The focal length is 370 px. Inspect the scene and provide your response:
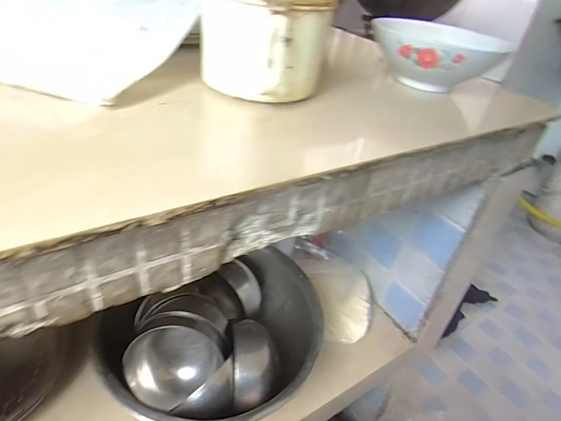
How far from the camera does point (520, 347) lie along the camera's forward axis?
114.5cm

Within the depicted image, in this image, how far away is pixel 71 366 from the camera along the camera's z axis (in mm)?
462

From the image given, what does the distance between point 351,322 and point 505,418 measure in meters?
0.672

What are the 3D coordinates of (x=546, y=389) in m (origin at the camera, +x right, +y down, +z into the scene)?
(0.717, 0.483, 1.039)

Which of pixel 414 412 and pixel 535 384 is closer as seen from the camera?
pixel 414 412

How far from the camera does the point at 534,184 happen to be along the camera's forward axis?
159.7cm

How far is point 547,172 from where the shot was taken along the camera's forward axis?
157.4 centimetres

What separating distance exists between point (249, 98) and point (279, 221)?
12.5cm

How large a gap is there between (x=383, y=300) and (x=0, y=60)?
613mm

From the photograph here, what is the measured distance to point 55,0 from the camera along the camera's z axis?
12.79 inches

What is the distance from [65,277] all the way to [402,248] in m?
0.500

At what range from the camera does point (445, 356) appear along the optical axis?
108.2cm

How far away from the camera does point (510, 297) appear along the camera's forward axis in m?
1.271

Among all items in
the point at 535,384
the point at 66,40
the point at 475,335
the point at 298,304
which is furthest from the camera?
the point at 475,335

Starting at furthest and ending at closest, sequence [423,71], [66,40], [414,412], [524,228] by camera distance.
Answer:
1. [524,228]
2. [414,412]
3. [423,71]
4. [66,40]

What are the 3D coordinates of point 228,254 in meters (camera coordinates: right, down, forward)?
(-0.037, 0.031, 0.260)

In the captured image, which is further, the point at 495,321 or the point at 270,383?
the point at 495,321

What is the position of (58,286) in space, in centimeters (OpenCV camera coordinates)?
(-11.5, 4.0, 18.9)

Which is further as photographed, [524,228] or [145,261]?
[524,228]

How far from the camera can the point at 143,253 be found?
21.1 centimetres

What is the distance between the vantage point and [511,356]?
3.692ft

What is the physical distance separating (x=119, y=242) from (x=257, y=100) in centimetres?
18.2

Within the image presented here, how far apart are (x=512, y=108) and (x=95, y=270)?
1217mm
